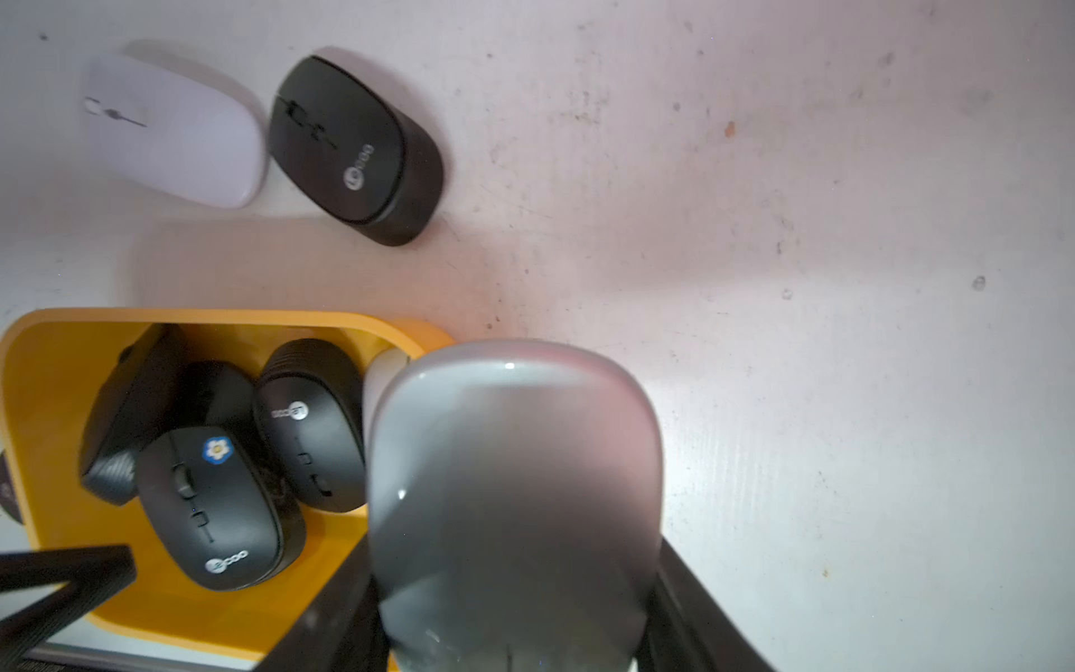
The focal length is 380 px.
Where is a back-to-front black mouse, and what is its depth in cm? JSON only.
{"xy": [221, 507], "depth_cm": 19.6}
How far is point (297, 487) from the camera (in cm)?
21.7
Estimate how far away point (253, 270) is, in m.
0.227
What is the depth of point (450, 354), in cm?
7.6
